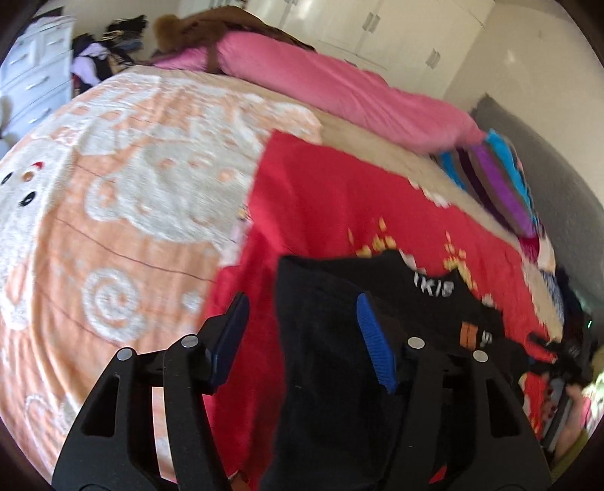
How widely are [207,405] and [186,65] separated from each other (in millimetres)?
904

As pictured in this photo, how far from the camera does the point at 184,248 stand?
0.203 meters

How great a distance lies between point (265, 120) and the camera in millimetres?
436

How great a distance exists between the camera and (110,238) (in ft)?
0.570

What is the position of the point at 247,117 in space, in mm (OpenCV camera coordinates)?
(-109, -246, 410)

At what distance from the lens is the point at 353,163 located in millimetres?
396

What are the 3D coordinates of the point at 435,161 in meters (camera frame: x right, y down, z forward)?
(0.530, -0.313, 0.775)

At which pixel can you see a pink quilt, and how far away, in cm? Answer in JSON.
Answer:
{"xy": [320, 82], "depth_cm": 56.7}

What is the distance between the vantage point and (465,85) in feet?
5.896

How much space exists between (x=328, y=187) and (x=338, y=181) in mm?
27

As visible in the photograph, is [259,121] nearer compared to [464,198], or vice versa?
[259,121]

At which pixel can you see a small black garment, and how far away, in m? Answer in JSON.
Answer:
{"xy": [331, 340], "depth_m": 0.140}

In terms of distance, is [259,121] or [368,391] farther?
[259,121]

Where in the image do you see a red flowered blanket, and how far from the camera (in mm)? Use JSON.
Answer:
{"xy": [324, 195], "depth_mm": 287}

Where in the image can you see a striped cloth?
(498,177)

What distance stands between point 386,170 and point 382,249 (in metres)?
0.219

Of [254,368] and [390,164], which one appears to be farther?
[390,164]

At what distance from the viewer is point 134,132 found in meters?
0.275

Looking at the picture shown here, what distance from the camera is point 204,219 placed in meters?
0.231

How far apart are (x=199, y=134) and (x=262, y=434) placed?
400 mm

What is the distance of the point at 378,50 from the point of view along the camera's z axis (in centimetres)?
169.6
